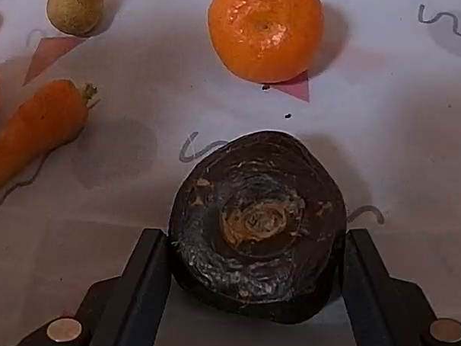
> Quick one: depth of the carrot? I need it in cm. Round it. Just the number.
15
> is the dark wrinkled fruit at (257, 214) thinner than 3 cm across
(Y/N)
N.
